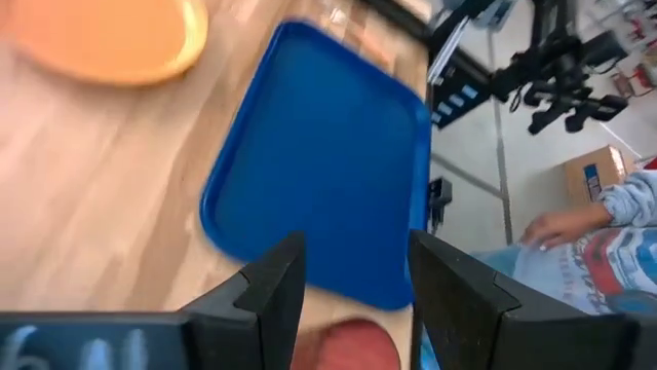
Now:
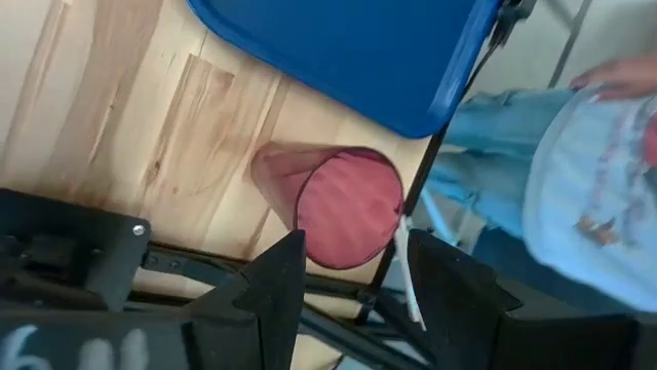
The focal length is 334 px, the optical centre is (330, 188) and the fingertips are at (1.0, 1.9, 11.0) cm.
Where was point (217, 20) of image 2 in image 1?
[224, 240]
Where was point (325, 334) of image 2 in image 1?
out of view
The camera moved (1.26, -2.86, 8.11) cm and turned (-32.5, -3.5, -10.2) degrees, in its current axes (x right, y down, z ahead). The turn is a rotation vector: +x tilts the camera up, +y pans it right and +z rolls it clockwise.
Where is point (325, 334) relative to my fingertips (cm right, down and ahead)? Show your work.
Same point in image 1: out of view, so can't triangulate
Depth by eye ≈ 31.8 cm
Right of the camera = (x - centre x) * depth / focal length = (325 - 330) * 31.8 / 334 = -0.5 cm
Down from the camera = (y - centre y) * depth / focal length = (334 - 188) * 31.8 / 334 = 13.9 cm
Offset = (right, down, depth) - fingertips = (-0.5, 13.9, 31.8) - (1.0, 1.9, 11.0) = (-1.5, 12.0, 20.8) cm
If I closed now, would that point be between the fingertips? no
